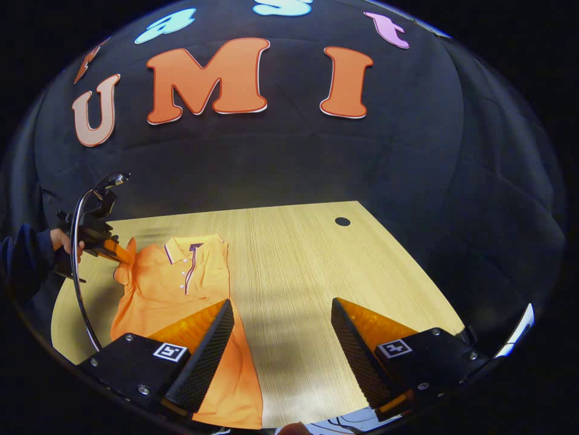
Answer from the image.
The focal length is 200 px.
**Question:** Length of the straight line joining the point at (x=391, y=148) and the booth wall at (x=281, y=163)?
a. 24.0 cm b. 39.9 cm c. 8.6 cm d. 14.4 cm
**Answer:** b.

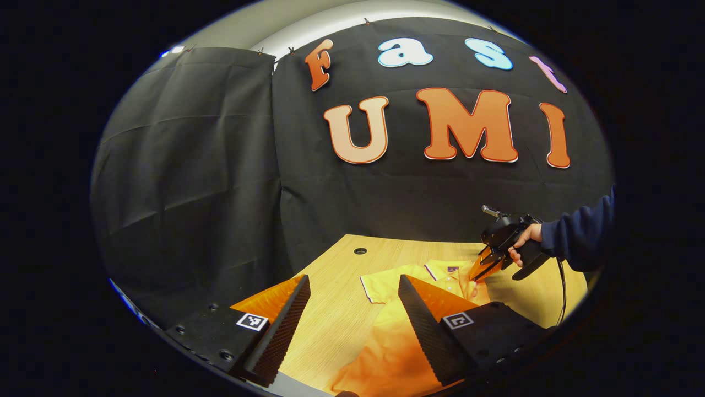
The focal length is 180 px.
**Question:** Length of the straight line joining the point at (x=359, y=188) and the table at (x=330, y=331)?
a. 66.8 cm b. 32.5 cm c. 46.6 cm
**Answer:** a.

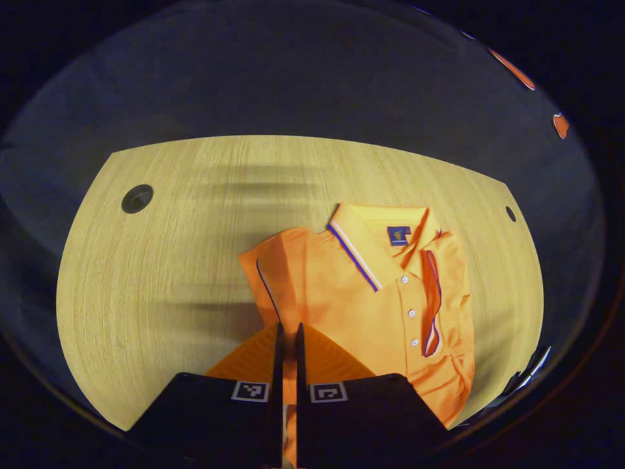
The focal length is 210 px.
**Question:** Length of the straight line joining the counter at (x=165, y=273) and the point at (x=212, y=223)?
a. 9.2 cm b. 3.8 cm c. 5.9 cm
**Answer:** a.

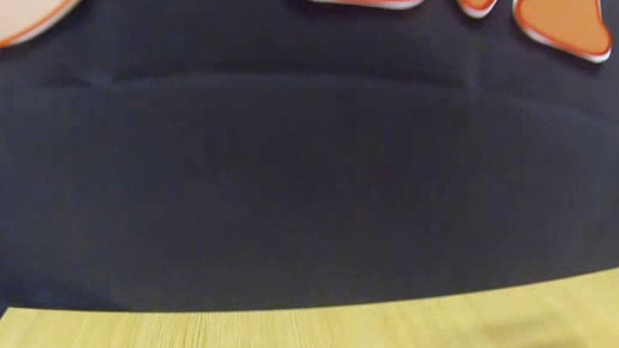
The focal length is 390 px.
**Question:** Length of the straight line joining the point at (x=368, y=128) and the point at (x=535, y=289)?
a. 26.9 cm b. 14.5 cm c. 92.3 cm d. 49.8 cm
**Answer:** d.

